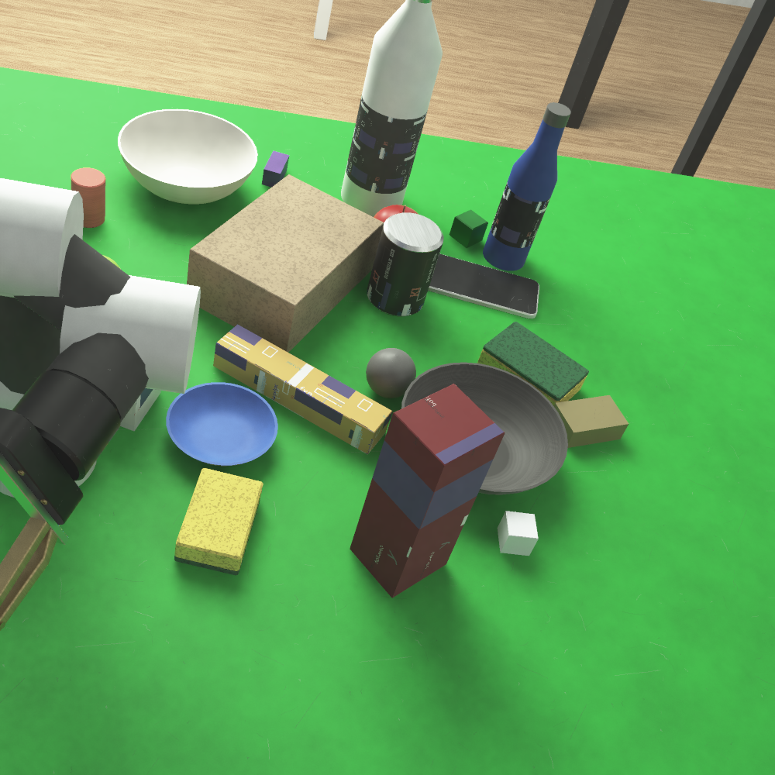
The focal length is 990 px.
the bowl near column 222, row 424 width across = 0.11 metres.
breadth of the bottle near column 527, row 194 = 0.06 metres.
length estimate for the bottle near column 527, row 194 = 0.23 metres.
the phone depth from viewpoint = 1.29 metres.
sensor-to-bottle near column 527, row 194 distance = 1.26 metres.
